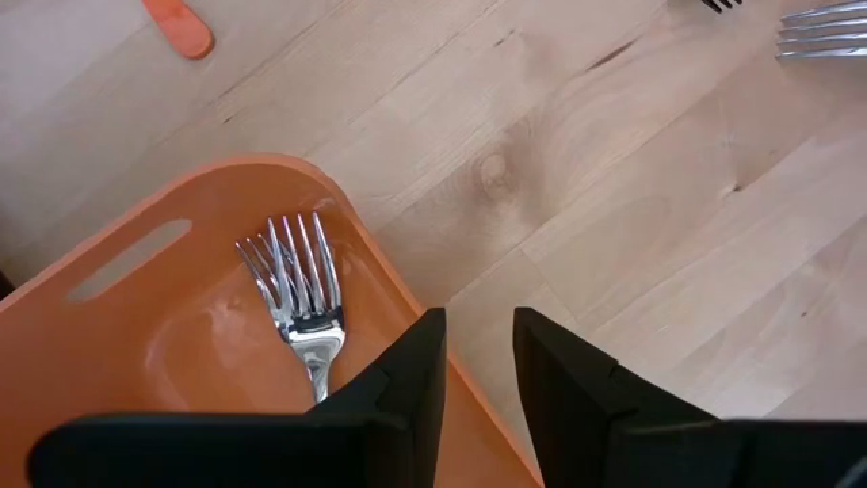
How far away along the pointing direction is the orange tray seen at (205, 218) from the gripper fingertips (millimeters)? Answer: 53 mm
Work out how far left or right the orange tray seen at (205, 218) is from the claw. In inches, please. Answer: left by 3.7 in
